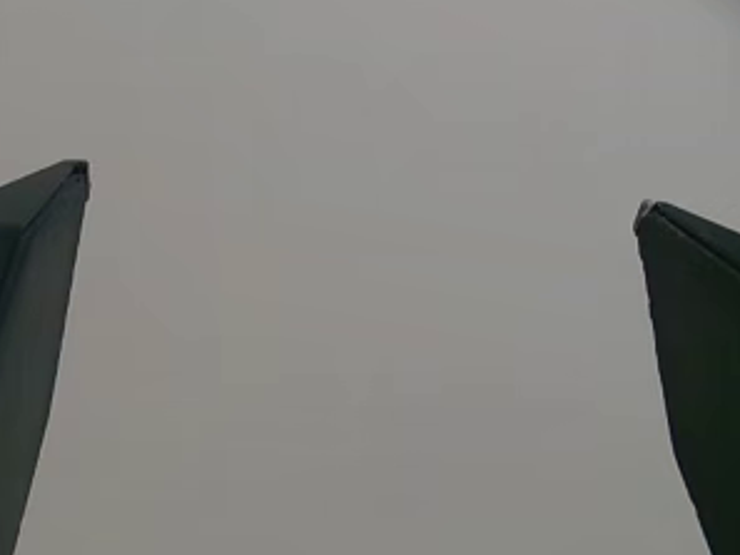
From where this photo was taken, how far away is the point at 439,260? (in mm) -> 272 millimetres
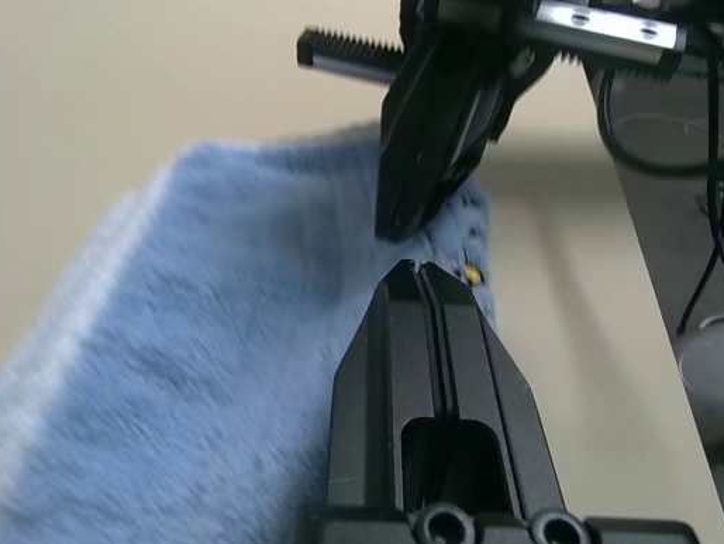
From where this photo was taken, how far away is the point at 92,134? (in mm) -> 257 millimetres
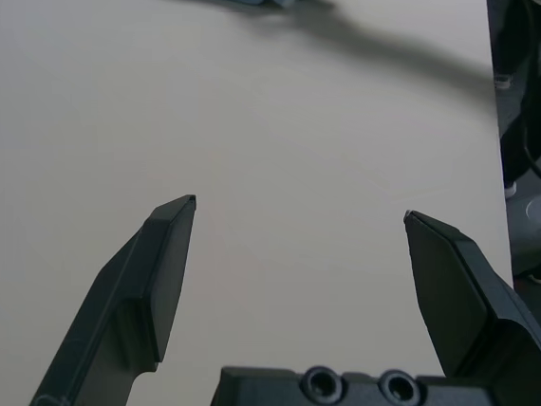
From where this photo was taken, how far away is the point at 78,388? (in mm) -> 62 millimetres
